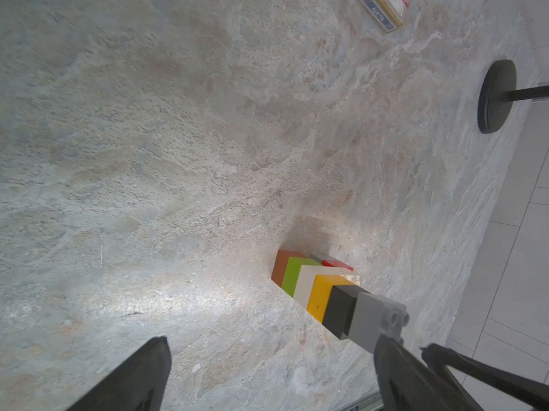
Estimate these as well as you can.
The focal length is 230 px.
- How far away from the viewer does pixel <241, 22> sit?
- 172 millimetres
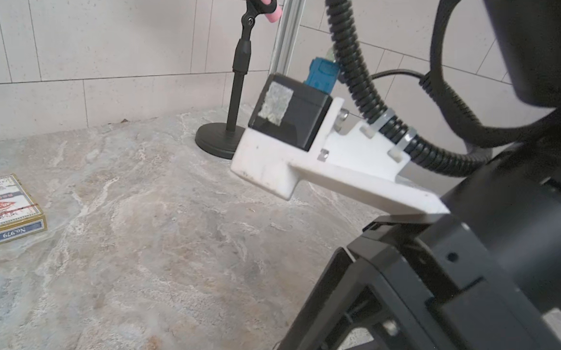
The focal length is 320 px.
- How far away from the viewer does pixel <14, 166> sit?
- 346 millimetres
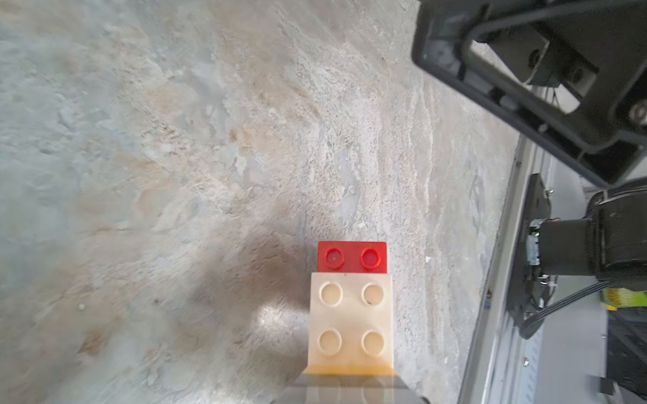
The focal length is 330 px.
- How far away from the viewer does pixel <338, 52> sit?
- 198 millimetres
